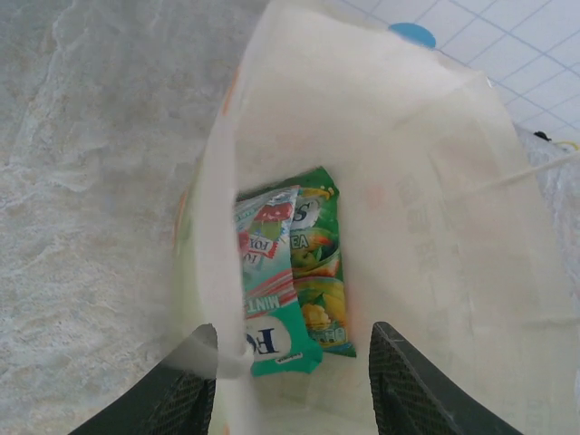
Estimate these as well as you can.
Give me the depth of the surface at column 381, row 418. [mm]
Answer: 84
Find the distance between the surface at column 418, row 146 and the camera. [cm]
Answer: 23.8
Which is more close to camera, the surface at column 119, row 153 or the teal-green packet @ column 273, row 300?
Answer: teal-green packet @ column 273, row 300
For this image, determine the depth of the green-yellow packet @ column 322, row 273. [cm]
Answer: 30.1
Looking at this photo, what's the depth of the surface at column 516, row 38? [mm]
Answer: 533
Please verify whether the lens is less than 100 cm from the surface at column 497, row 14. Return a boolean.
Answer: True
